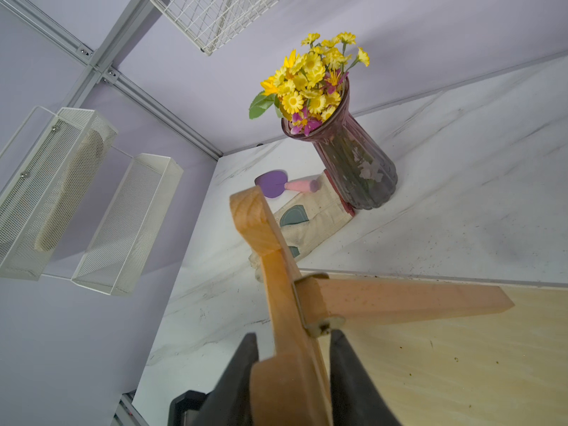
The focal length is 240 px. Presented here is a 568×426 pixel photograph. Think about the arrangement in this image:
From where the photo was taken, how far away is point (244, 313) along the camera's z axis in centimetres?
51.9

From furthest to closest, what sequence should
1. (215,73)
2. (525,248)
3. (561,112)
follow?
(215,73), (561,112), (525,248)

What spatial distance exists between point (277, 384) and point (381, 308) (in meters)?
0.081

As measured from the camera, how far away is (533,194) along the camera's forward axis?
0.298 metres

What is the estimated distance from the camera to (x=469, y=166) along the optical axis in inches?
14.01

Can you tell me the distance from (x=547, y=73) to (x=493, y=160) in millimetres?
145

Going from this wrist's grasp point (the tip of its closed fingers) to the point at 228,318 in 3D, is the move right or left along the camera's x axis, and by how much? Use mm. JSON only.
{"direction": "left", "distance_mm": 128}

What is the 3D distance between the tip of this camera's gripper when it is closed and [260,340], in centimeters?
41.7

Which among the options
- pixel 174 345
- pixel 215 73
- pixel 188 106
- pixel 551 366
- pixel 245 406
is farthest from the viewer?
pixel 188 106

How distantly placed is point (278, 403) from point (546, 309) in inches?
13.86

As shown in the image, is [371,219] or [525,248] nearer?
[525,248]

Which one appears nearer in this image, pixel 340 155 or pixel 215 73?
pixel 340 155

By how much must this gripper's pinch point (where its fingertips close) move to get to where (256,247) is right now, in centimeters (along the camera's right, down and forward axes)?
(-1.7, -3.3, 2.2)

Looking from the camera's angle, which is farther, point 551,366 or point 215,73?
point 215,73

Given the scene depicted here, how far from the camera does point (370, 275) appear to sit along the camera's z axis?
38.6 cm

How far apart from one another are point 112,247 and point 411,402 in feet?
2.279

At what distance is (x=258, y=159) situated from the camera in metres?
0.709

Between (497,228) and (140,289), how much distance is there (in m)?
0.830

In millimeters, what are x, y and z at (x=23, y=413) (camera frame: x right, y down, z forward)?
(-560, 402, 538)

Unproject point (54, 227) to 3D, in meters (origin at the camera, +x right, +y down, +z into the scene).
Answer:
(-0.438, 0.025, 0.469)

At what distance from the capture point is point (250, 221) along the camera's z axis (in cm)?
10.3

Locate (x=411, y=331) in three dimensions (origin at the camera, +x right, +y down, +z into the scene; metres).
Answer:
(0.174, 0.150, 0.323)

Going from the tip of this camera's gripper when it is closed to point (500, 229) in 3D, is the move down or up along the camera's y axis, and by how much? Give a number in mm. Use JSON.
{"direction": "up", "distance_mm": 29}

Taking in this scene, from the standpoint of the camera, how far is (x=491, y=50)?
37.4 centimetres

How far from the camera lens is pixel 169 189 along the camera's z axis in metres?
0.630

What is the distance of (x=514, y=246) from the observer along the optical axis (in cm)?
29.2

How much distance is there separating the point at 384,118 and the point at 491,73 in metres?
0.177
